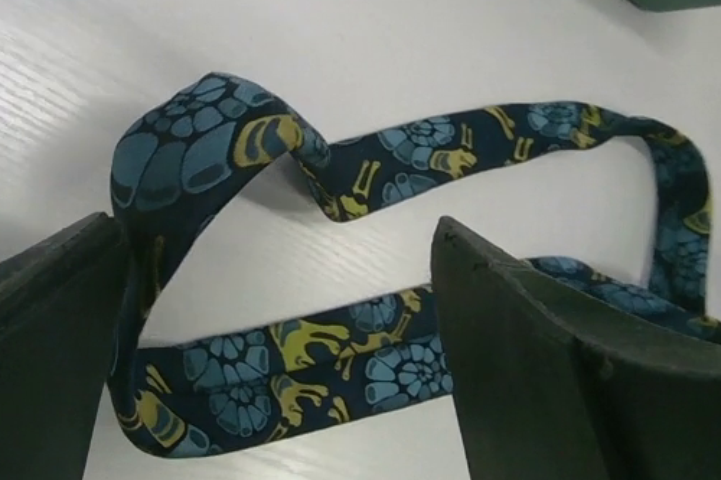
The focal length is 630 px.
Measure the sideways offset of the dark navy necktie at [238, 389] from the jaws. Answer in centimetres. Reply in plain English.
The arm's lateral step to align the jaws with the dark navy necktie at [238, 389] is 1.7 centimetres to the left.

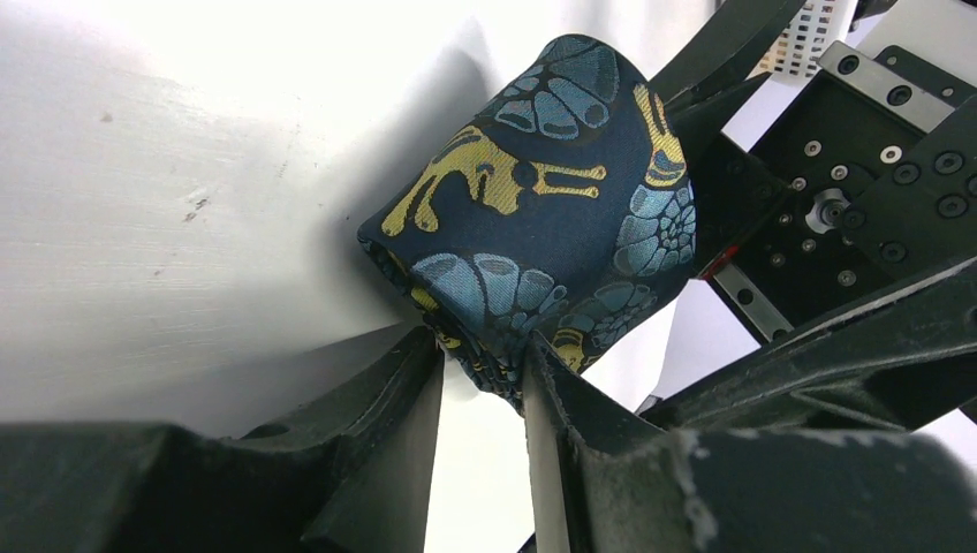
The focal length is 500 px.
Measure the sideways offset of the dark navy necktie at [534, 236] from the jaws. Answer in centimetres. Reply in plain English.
The arm's lateral step to align the jaws with the dark navy necktie at [534, 236] is 1.3 centimetres to the right.

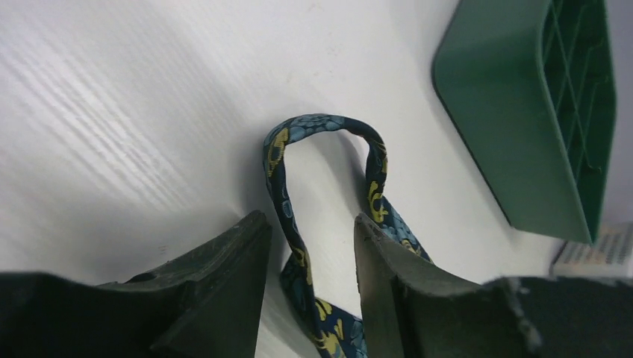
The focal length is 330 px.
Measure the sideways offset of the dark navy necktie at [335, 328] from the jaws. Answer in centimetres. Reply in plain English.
The arm's lateral step to align the jaws with the dark navy necktie at [335, 328] is 1.4 centimetres to the right.

